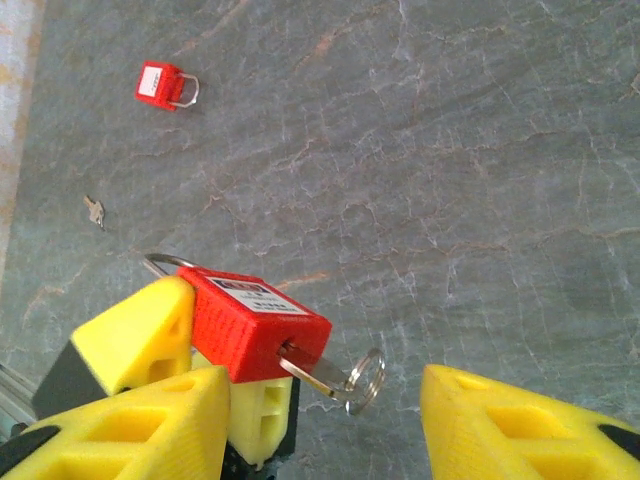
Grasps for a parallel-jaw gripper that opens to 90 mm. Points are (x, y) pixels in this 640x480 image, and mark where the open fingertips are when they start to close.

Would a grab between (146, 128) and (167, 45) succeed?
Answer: Yes

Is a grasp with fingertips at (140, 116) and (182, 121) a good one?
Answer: No

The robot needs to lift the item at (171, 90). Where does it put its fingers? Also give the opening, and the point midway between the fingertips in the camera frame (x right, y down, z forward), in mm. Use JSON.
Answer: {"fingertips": [[159, 118], [176, 58]], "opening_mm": 60, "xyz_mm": [-153, -145, 380]}

